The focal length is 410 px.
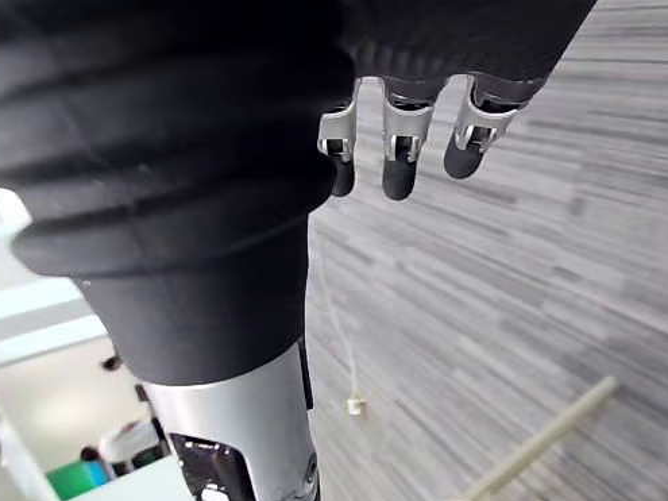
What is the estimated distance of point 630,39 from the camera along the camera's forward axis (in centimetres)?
63.0

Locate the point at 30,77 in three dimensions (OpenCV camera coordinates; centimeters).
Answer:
(-2.9, -1.6, 4.0)

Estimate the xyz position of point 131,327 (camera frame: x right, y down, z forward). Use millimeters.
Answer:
(-26, 10, 52)

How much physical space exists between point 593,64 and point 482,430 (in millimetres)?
879

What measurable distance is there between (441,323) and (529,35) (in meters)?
1.099

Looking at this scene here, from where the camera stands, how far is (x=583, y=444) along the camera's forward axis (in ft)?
2.683

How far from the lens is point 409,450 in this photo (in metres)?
1.402

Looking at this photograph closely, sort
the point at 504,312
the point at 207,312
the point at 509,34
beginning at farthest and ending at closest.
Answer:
the point at 504,312, the point at 509,34, the point at 207,312

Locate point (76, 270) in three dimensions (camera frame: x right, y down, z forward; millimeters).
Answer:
(-30, 2, 48)

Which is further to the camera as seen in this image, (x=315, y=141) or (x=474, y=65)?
(x=474, y=65)

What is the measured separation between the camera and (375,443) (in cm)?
161.1

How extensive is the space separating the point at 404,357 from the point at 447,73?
4.250 ft

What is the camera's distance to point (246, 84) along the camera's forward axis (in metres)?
0.047

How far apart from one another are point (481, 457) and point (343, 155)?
1195 millimetres

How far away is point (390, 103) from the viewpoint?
0.140m

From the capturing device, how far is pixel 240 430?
5.9 centimetres

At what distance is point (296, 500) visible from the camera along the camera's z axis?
7.0 centimetres

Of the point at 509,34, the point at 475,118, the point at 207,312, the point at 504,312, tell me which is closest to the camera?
the point at 207,312

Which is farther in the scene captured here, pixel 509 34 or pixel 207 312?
pixel 509 34

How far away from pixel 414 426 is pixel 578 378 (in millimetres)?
675

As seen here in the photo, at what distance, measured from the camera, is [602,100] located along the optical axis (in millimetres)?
676

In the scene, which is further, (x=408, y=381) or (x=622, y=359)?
(x=408, y=381)
